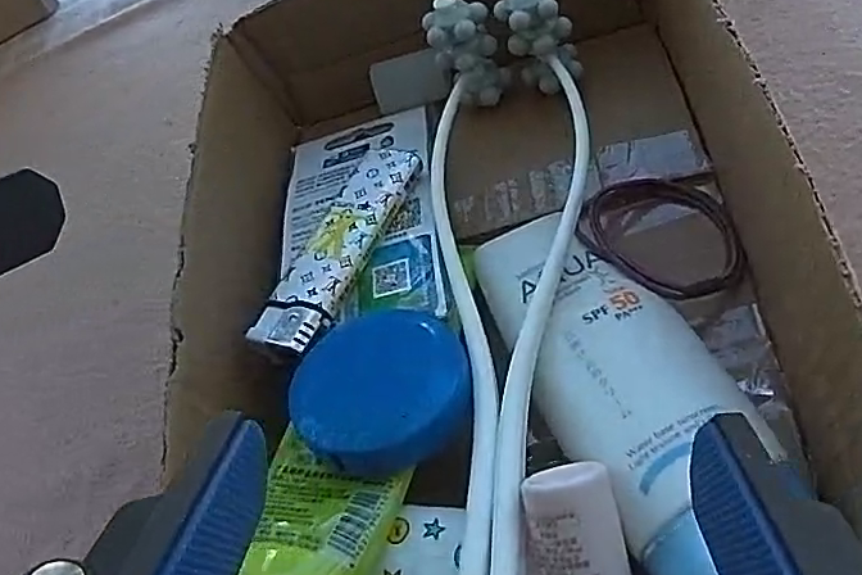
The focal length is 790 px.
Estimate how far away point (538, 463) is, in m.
0.20
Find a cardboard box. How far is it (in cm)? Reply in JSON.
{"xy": [666, 67], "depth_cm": 28.6}
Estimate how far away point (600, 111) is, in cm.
28.6
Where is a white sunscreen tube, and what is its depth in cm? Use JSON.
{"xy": [574, 519], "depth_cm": 16.6}
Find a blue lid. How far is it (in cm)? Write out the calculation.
Position in the image: (381, 392)
Opposite edges: (297, 429), (466, 355)
Span in pixels = sqrt((466 - 297)^2 + (429 - 355)^2) = 184 px
Real span ≈ 4.9 cm
Depth = focal length * real span / span in pixels = 790 * 4.9 / 184 = 21.0 cm
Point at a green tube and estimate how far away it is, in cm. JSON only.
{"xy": [317, 548], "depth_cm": 17.7}
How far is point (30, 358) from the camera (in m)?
0.32
